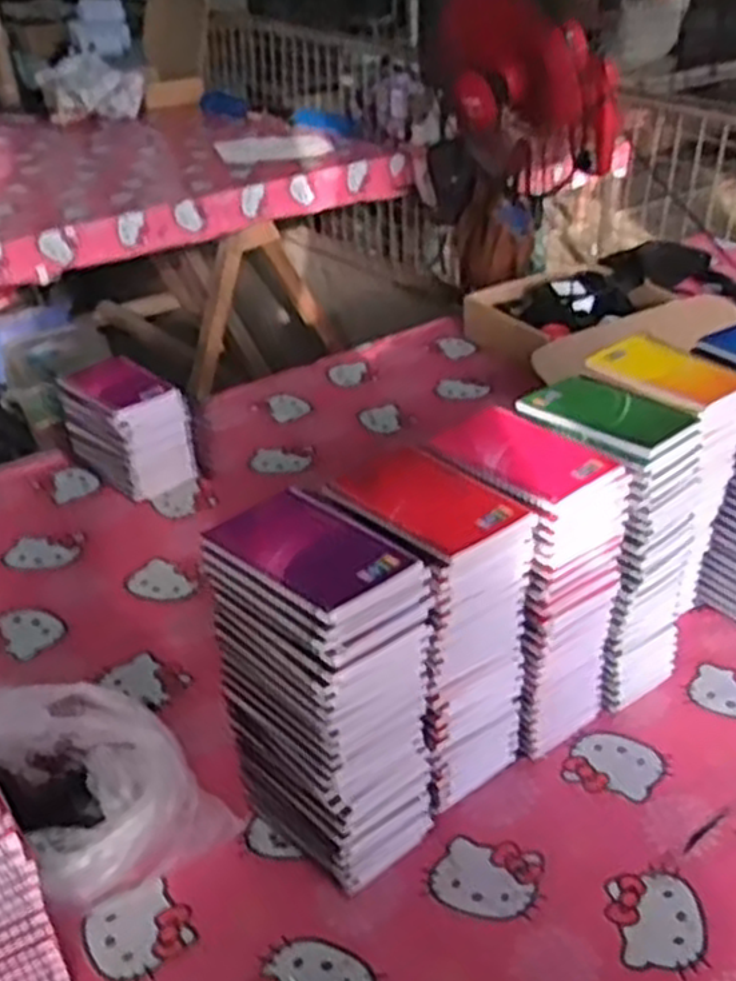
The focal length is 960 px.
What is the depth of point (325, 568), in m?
0.63
